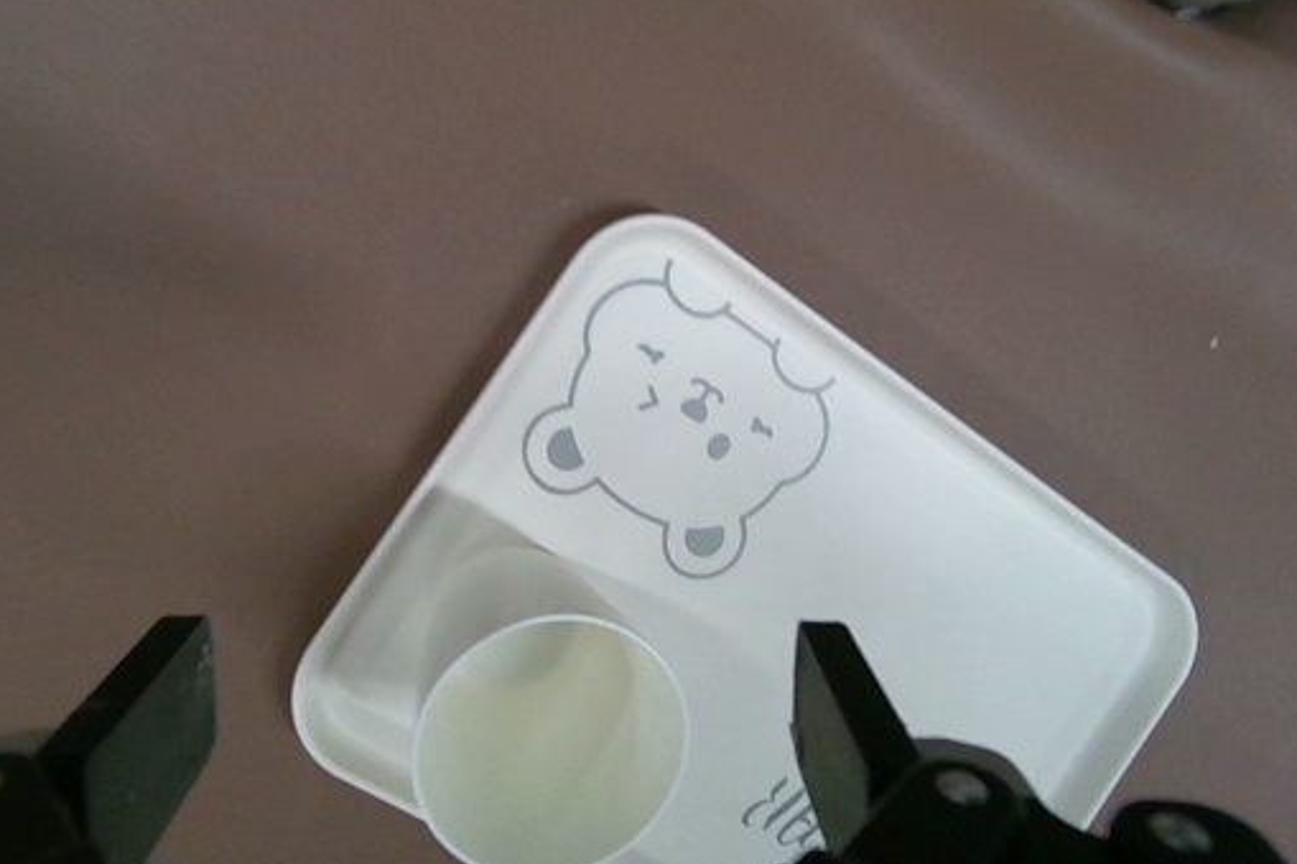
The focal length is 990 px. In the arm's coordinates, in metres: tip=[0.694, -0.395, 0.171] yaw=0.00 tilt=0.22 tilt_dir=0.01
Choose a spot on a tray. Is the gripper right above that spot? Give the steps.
Tray: at (679, 432)
Going straight down, the gripper lands at: (424, 445)
Error right in the image ≈ 0.088 m
Error up in the image ≈ 0.000 m
Image right, in the arm's axes = (cos(yaw), sin(yaw)) = (cos(0.00), sin(0.00)) = (1.000, 0.000)
Image up, in the arm's axes = (-sin(yaw), cos(yaw)) = (0.000, 1.000)
Move = error right × image right + error up × image up = 0.088 × (1.000, 0.000) + 0.000 × (0.000, 1.000) = (0.088, 0.000) m
Target = tip + move = (0.694, -0.395) + (0.088, 0.000) = (0.782, -0.395) m
Distance to move = √(0.088² + 0.000²) = 0.088 m
Lined up (within 0.02 m)? 0.088 ≥ 0.02, so no
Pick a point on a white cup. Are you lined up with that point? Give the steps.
White cup: at (566, 776)
Going straight down, the gripper lands at: (424, 445)
Error right in the image ≈ 0.038 m
Error up in the image ≈ -0.099 m
Image right, in the arm's axes = (cos(yaw), sin(yaw)) = (cos(0.00), sin(0.00)) = (1.000, 0.000)
Image up, in the arm's axes = (-sin(yaw), cos(yaw)) = (0.000, 1.000)
Move = error right × image right + error up × image up = 0.038 × (1.000, 0.000) + (-0.099) × (0.000, 1.000) = (0.038, -0.099) m
Target = tip + move = (0.694, -0.395) + (0.038, -0.099) = (0.732, -0.494) m
Distance to move = √(0.038² + (-0.099)²) = 0.106 m
Lined up (within 0.02 m)? 0.106 ≥ 0.02, so no
